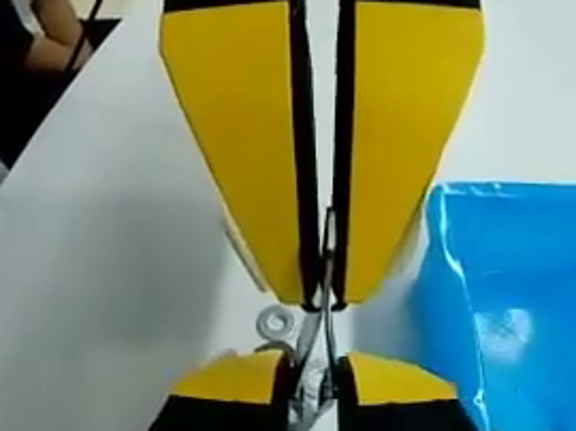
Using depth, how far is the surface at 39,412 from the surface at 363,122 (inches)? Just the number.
6.7
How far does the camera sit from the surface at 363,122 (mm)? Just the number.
64
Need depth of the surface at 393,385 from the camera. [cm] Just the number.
9.4
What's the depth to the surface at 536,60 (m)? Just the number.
0.329
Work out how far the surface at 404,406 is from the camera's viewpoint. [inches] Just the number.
3.3
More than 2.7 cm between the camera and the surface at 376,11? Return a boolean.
true
